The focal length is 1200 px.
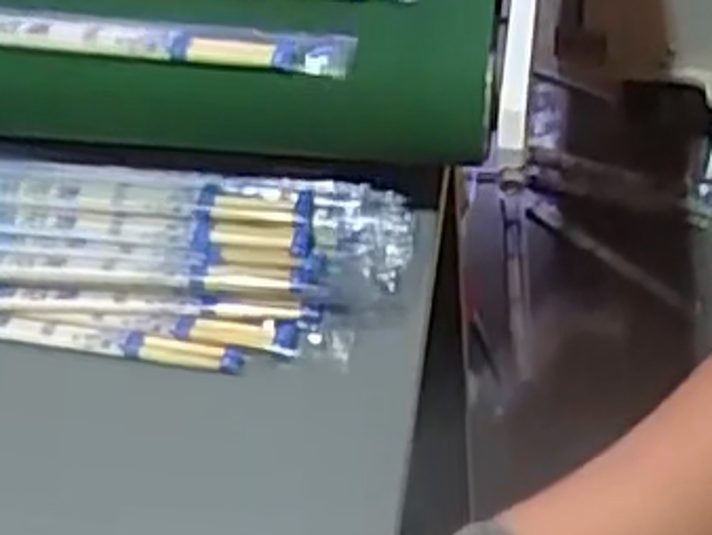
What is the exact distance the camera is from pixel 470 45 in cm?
167.2

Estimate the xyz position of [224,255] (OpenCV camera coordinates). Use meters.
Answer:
(-0.053, -0.005, 0.483)

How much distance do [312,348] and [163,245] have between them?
74 millimetres

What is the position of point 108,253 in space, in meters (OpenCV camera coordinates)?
(-0.099, -0.006, 0.485)

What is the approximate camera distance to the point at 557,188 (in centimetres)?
122.9

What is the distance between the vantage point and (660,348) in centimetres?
110.3

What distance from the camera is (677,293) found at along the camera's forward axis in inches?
44.06

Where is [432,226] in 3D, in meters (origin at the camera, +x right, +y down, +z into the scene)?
(0.032, -0.018, 0.508)

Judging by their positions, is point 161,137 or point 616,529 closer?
point 616,529

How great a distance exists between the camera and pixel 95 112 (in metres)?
0.47

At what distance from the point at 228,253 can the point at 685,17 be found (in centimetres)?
86.3

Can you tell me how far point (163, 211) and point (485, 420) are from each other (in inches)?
25.43

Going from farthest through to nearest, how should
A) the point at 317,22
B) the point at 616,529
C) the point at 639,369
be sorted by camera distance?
the point at 639,369 > the point at 317,22 > the point at 616,529

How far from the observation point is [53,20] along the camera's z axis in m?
0.47

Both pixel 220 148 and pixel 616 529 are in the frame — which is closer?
pixel 616 529

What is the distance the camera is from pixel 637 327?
3.638ft

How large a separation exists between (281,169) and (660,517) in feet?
0.72

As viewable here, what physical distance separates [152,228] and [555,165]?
77.9 centimetres

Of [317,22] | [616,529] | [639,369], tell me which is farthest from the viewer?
[639,369]

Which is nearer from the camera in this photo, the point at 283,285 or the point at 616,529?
the point at 616,529

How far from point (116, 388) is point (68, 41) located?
0.14 metres

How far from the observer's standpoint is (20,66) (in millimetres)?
470

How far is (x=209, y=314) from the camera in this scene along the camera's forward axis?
48.4 centimetres
